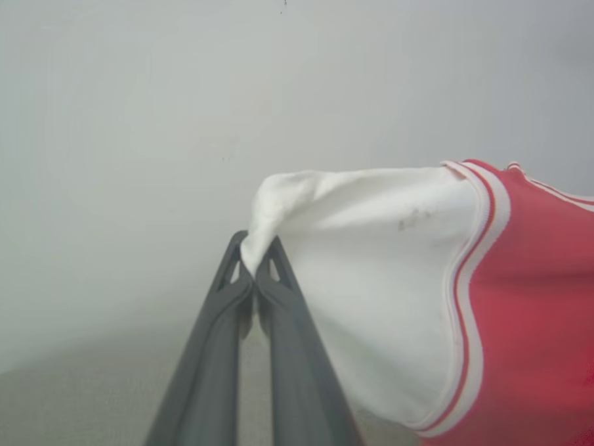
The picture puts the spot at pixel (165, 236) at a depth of 551 mm.
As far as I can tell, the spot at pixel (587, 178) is 848 mm from the camera.
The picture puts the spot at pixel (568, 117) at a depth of 755 mm.
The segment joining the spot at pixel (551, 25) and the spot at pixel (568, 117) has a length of 215 mm.
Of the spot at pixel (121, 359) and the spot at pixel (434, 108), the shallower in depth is the spot at pixel (121, 359).
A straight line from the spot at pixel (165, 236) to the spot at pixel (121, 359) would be 206 mm long.
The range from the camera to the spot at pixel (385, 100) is 597 mm.
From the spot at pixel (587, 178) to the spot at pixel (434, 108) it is 534 mm.
